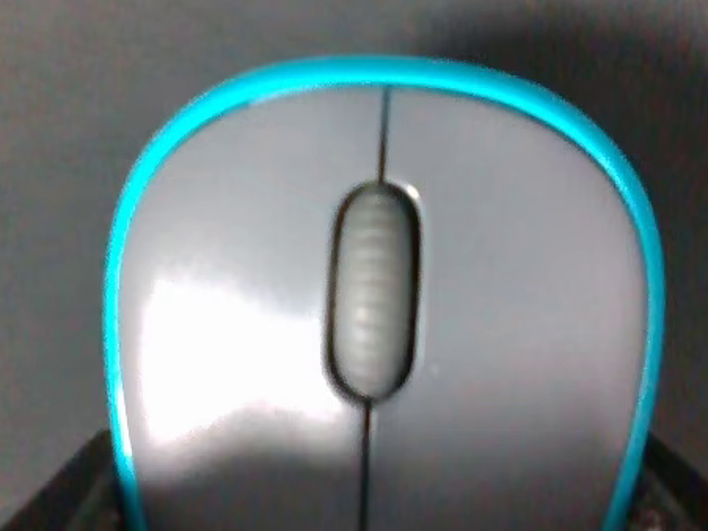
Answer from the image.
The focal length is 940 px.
**Question:** How far away from the viewer does the point at (x=343, y=236) sit? Use a full sentence.
**Answer:** Measured from the camera, the point at (x=343, y=236) is 9.4 centimeters away.

**Question:** How far away from the viewer does the point at (x=116, y=523) sit? Use a full sentence.
**Answer:** Measured from the camera, the point at (x=116, y=523) is 10.0 centimeters away.

**Question:** How far away from the viewer does the point at (x=664, y=197) sit? Use a full sentence.
**Answer:** Measured from the camera, the point at (x=664, y=197) is 15.0 centimeters away.

**Question:** How far away from the viewer does the point at (x=5, y=40) sit? Use a full sentence.
**Answer:** Measured from the camera, the point at (x=5, y=40) is 14.7 centimeters away.

